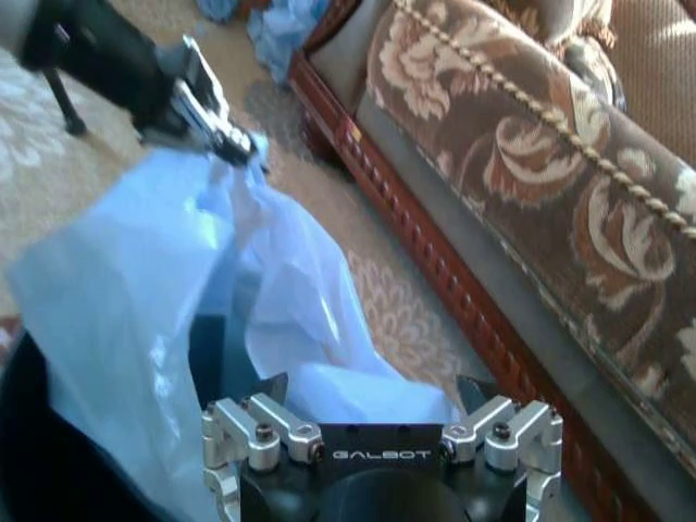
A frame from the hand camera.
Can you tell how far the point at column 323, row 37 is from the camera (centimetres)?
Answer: Approximately 93.7 centimetres.
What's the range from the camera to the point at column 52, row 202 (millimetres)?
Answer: It's 580 millimetres away.
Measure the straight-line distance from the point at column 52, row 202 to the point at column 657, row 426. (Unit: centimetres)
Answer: Somewhere around 95.3 centimetres.
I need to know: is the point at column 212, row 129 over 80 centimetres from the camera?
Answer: No.
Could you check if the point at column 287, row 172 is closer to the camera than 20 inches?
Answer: No.
